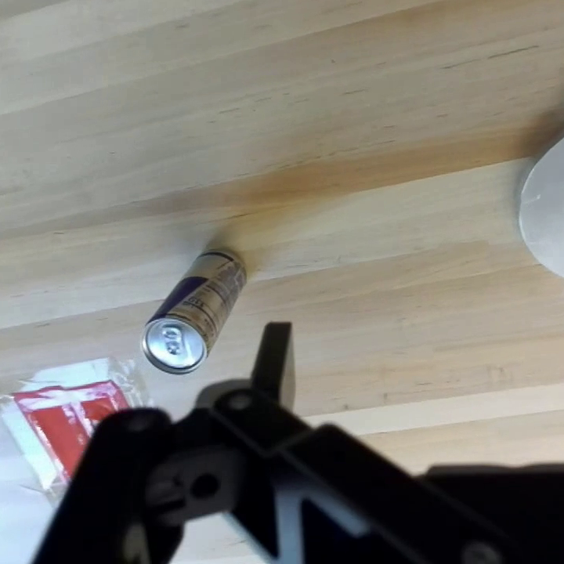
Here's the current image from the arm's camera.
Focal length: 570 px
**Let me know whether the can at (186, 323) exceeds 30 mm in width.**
Yes.

